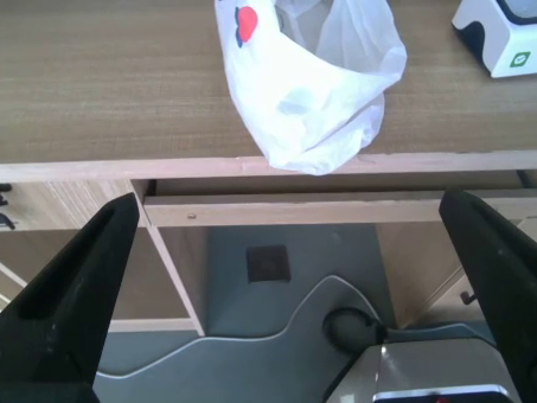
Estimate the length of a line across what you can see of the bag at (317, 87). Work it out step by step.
Actual size ≈ 14.1 cm
Opposite edges: (229, 87), (387, 87)
Size in pixels = 387 − 229 = 158 px
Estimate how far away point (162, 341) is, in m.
0.989
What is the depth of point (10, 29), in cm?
50.4
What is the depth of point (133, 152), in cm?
38.4
